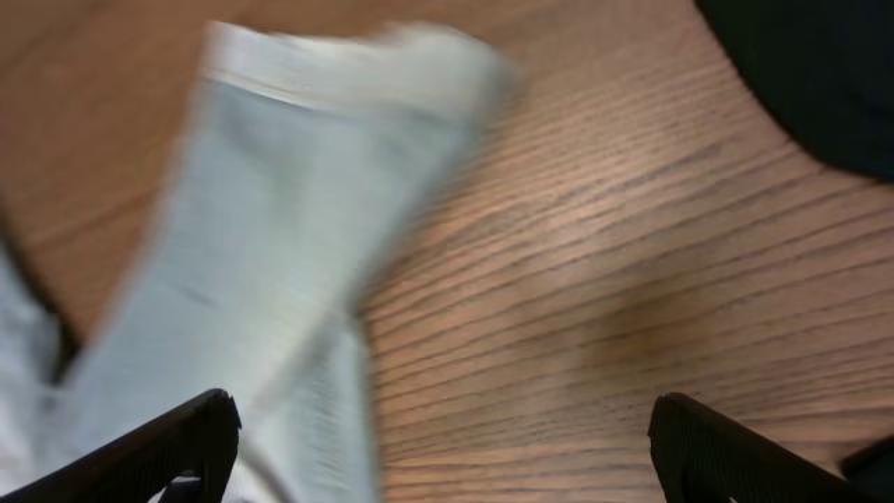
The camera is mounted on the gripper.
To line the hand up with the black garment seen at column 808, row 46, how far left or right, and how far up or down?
Just 6 inches right and 3 inches up.
